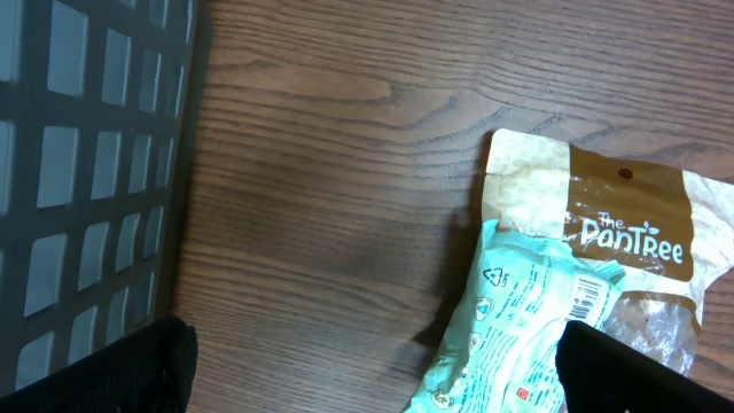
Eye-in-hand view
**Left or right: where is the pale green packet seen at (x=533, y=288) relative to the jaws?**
Right for the pale green packet seen at (x=533, y=288).

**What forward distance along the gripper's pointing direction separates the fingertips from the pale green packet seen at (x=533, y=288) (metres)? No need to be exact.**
0.07 metres or so.

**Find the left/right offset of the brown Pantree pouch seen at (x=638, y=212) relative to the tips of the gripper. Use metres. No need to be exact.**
About 0.14 metres right.

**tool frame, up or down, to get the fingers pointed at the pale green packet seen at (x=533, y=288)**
Move the gripper down.

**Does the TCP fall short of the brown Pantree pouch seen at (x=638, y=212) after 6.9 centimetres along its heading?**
yes

